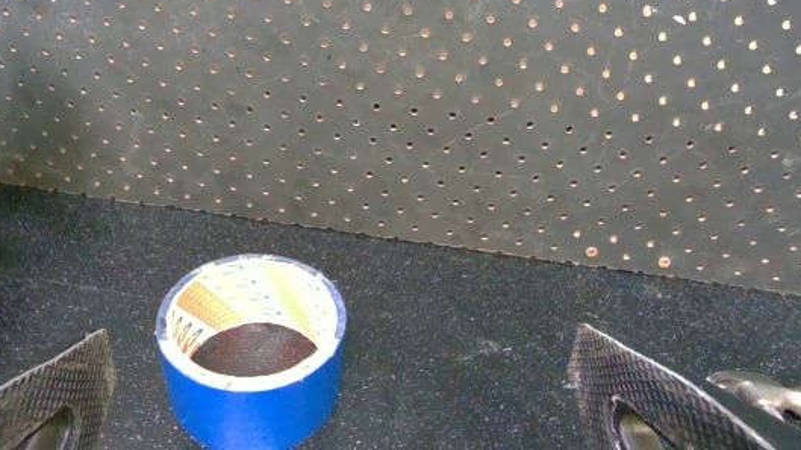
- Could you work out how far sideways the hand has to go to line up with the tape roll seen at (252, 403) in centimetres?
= left: 4.0
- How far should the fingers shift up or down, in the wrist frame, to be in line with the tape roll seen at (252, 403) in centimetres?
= down: 10.7
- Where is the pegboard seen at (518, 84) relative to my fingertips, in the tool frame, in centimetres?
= right: 10.9, then down: 2.2, then forward: 24.0
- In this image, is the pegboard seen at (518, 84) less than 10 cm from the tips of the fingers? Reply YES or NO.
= NO
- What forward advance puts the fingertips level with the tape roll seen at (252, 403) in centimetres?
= 6.6
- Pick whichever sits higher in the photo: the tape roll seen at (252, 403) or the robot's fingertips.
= the robot's fingertips
